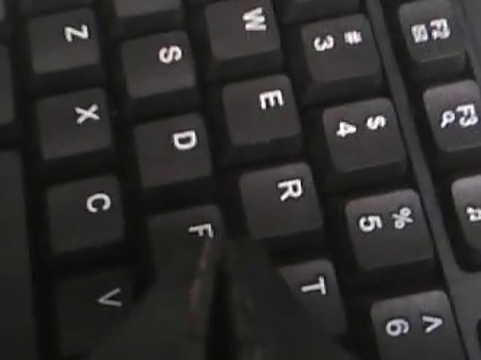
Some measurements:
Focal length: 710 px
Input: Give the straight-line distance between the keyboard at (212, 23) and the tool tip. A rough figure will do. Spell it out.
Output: six centimetres
